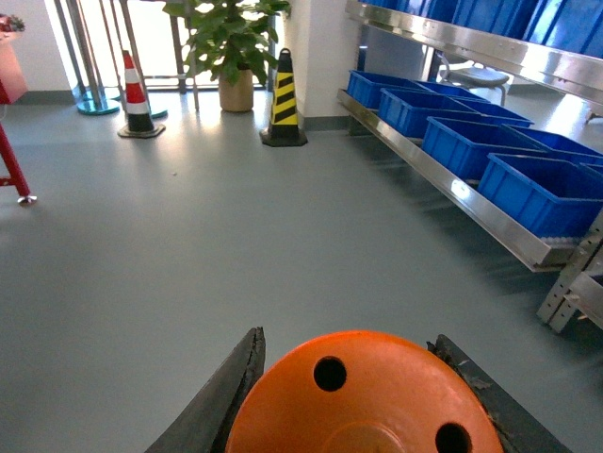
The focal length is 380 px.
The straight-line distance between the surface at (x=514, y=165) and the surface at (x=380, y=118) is 94 cm.
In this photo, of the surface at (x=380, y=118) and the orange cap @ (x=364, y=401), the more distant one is the surface at (x=380, y=118).
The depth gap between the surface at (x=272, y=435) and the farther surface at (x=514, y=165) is 157 cm.
